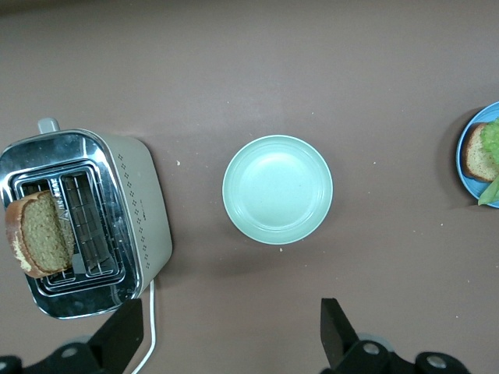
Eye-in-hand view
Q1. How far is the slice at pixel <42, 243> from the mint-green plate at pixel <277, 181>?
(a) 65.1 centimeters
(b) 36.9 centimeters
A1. b

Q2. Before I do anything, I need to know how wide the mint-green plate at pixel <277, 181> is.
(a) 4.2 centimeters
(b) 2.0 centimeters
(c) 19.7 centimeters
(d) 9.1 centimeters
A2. c

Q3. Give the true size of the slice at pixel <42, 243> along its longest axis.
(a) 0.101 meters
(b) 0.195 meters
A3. a

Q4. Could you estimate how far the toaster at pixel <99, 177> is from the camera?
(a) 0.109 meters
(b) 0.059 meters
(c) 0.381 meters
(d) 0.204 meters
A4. c

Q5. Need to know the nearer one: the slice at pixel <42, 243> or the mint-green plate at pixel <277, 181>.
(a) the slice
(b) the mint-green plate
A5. a

